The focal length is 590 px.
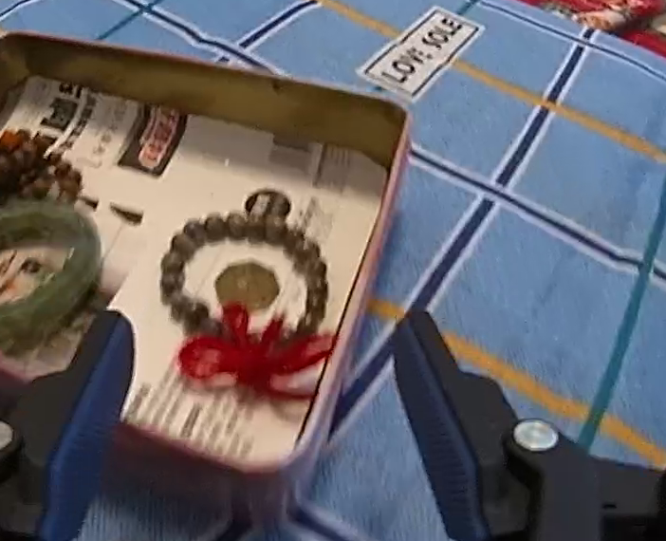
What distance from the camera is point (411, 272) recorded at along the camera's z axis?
221 millimetres

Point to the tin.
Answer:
(352, 289)

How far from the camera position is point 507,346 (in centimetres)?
20.0

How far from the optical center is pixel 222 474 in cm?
12.9

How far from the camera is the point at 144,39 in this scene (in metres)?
0.301

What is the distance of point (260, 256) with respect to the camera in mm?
219

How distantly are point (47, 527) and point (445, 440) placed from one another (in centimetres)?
5.9

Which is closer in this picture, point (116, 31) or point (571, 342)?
point (571, 342)

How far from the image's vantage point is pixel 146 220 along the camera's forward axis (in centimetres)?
22.4

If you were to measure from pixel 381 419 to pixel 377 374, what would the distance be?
0.055 ft

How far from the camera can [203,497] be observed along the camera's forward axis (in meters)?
0.147

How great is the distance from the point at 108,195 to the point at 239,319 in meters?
0.087

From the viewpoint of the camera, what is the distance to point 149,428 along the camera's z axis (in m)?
0.125

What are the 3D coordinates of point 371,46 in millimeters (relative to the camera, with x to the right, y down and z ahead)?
(24, -124, 309)

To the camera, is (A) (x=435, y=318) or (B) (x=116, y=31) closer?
(A) (x=435, y=318)

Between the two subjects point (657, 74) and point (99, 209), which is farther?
point (657, 74)

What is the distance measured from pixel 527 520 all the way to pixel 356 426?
11.3 centimetres

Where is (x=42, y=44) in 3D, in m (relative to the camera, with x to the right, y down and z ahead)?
(-0.136, -0.104, 0.233)
